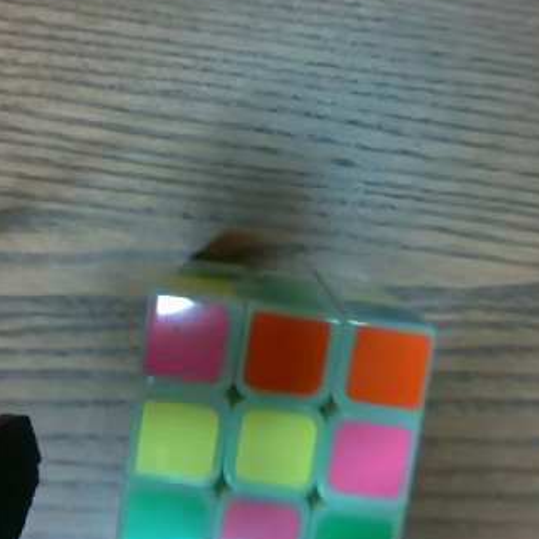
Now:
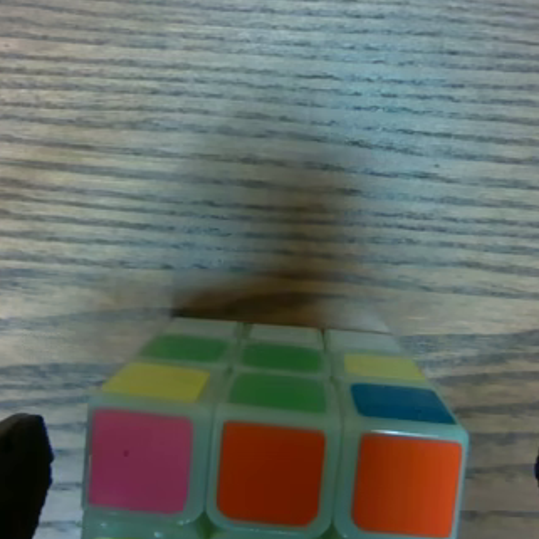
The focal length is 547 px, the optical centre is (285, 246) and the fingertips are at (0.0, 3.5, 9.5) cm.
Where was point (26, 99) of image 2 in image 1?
[74, 65]
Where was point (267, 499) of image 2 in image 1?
[283, 374]
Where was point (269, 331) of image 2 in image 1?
[273, 271]
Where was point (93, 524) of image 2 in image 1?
[147, 390]
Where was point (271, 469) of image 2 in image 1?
[287, 351]
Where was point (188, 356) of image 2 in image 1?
[215, 277]
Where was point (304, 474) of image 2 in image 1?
[312, 355]
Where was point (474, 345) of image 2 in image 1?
[439, 296]
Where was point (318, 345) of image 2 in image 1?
[315, 280]
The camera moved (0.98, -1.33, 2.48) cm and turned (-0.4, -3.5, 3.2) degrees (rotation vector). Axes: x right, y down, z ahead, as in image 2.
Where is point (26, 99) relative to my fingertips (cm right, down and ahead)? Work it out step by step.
Same point in image 1: (74, 65)
Lens distortion: small
Corrected for the turn = (74, 65) rotated by (0.4, 3.5, -3.2) degrees = (102, 76)
Shift in x = 102 - 26 = 76 px
Pixels from centre = 102 - 285 = -183 px
Depth = (focal length · move right - pixels from centre · move ahead) / shift = (547 · 0.98 - (-183) · 2.48) / 76 = (536.06 - (-453.84)) / 76 = 989.9 / 76 = 13.0 cm
Right of the camera = (x - centre x) · depth / focal length = (26 - 285) · 13.0 / 547 = -6.2 cm
Down from the camera = (y - centre y) · depth / focal length = (99 - 246) · 13.0 / 547 = -3.5 cm
Offset = (right, down, depth) - fingertips = (-6.2, -3.5, 13.0) - (0.0, 3.5, 9.5) = (-6.2, -7.0, 3.5) cm
Between the fingers? no
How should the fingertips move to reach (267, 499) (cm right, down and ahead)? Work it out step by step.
Same point in image 1: (283, 374)
Lens distortion: small
Corrected for the turn = (283, 374) rotated by (0.4, 3.5, -3.2) degrees = (323, 369)
Shift in y = 369 - 499 = -130 px
Pixels from centre = 369 - 246 = 123 px
Depth = (focal length · move down - pixels from centre · move ahead) / shift = (547 · (-1.33) - 123 · 2.48) / (-130) = (-727.51 - 305.04) / (-130) = -1032.55 / (-130) = 7.9 cm
Right of the camera = (x - centre x) · depth / focal length = (267 - 285) · 7.9 / 547 = -0.3 cm
Down from the camera = (y - centre y) · depth / focal length = (499 - 246) · 7.9 / 547 = 3.7 cm
Offset = (right, down, depth) - fingertips = (-0.3, 3.7, 7.9) - (0.0, 3.5, 9.5) = (-0.3, 0.2, -1.6) cm
Between the fingers? yes
